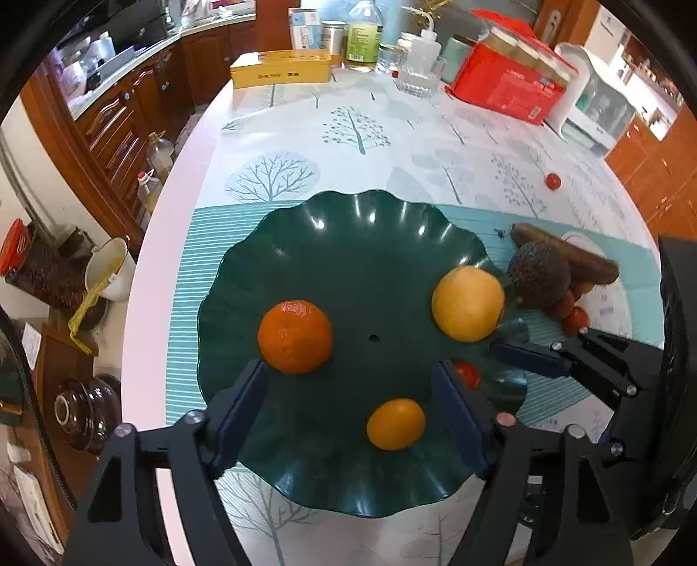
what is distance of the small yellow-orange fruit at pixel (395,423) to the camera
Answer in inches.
5.4
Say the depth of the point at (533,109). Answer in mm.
388
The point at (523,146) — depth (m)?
0.364
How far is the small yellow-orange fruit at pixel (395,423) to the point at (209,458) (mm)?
105
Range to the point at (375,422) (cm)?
14.4
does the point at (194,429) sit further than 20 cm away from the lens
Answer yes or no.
No
